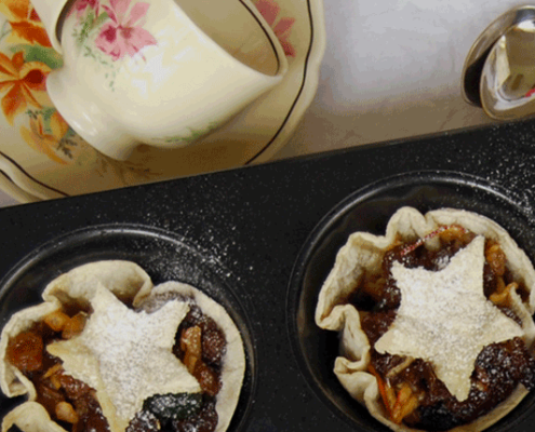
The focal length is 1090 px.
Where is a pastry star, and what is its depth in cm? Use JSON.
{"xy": [446, 316], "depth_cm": 32.0}
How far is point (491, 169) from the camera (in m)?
0.33
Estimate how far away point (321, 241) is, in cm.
33.0
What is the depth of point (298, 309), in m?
0.33
